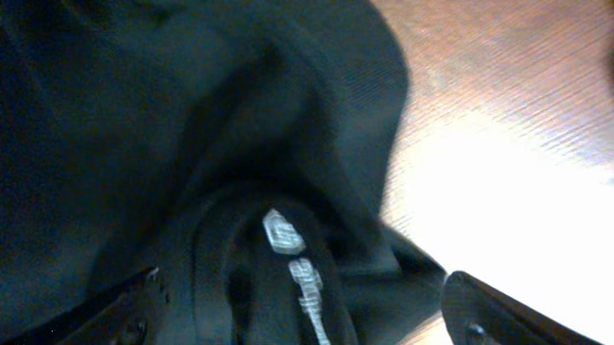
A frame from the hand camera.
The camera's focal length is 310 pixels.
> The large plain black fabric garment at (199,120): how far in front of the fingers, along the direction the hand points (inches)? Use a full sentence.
Counting only the direction the gripper points, the large plain black fabric garment at (199,120) is ahead of the jaw tips by 2.8 in.
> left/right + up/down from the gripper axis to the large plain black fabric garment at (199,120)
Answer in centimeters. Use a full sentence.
The alignment correction needed for the large plain black fabric garment at (199,120) in the gripper's frame is 5.0 cm to the left and 3.2 cm up.
